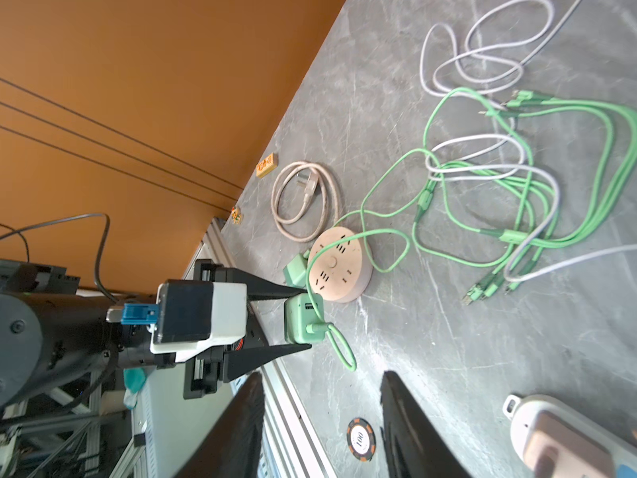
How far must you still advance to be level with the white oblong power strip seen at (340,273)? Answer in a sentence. In the pointing direction, the distance still to close between the jaws and the white oblong power strip seen at (340,273) is 0.248 meters.
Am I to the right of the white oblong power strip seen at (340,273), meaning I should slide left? No
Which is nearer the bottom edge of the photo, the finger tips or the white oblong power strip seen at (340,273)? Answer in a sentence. The finger tips are nearer the bottom of the photo than the white oblong power strip seen at (340,273).
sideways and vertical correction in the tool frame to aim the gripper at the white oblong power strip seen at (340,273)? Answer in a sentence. Move the gripper 0.022 meters to the right and 0.124 meters down.
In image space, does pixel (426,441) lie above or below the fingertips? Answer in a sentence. Pixel (426,441) appears below the fingertips in the picture.
